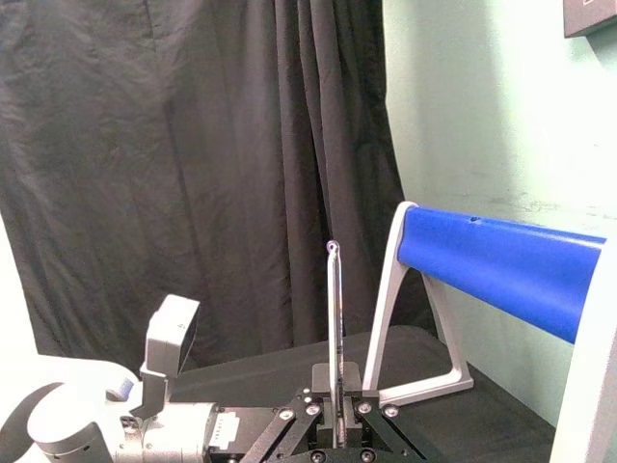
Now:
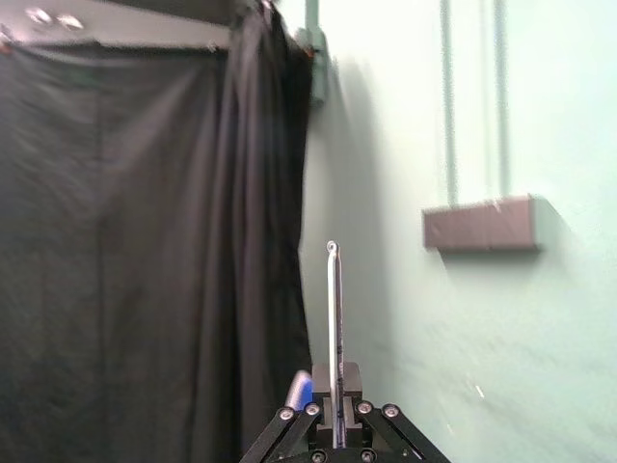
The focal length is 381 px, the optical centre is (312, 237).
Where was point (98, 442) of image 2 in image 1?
[208, 322]
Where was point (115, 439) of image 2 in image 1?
[222, 319]
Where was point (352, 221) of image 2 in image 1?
[448, 52]
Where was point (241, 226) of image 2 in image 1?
[311, 74]
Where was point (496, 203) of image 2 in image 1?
out of view
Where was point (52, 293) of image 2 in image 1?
[139, 187]
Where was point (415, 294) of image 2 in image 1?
[547, 116]
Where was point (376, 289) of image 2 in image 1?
[487, 129]
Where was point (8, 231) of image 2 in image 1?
[87, 129]
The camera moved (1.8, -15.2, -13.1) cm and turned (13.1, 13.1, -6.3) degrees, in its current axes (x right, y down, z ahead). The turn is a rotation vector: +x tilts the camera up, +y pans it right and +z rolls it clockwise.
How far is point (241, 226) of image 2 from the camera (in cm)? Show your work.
Match in image 1: (311, 74)
Lens distortion: small
Without the rotation = (311, 74) rotated by (-13.1, -13.1, 6.3) degrees = (238, 163)
Disparity in y = 163 - 226 = -63 px
Pixels from centre = 163 - 237 = -74 px
Depth = (focal length * move down - pixels from centre * move ahead) / disparity = (381 * (-15.2) - (-74) * (-13.1)) / (-63) = (-5791.2 - 969.4) / (-63) = -6760.6 / (-63) = 107.3 cm
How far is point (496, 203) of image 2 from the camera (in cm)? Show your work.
Match in image 1: out of view, so can't triangulate
Depth by eye: about 67.9 cm
